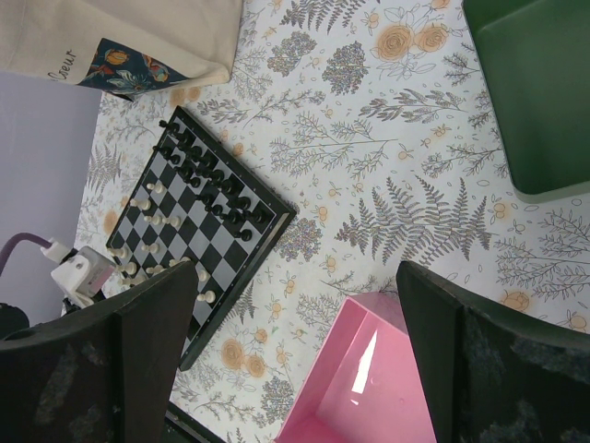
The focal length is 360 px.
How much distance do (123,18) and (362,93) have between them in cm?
29.1

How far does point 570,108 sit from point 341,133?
213 mm

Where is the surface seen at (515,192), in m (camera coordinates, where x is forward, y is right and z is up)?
(0.309, 0.187, 0.028)

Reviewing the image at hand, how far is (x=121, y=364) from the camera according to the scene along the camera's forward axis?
0.088m

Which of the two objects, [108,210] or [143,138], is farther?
[108,210]

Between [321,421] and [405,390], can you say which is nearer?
[405,390]

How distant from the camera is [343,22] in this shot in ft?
1.400

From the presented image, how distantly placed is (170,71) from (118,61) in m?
0.067

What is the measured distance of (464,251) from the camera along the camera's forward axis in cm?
33.6

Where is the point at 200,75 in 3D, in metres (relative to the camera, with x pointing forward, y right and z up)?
(0.523, -0.143, 0.219)

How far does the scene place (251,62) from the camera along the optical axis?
1.647ft

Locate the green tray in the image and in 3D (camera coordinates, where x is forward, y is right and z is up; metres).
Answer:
(535, 92), at (0.313, 0.207, 0.116)

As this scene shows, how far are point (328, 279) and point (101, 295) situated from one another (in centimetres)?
26.6

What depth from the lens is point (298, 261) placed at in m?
0.434

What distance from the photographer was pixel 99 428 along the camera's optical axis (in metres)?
0.079

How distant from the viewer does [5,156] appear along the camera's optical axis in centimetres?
65.0

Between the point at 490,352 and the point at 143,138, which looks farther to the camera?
the point at 143,138

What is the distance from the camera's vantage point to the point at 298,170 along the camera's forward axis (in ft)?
1.458
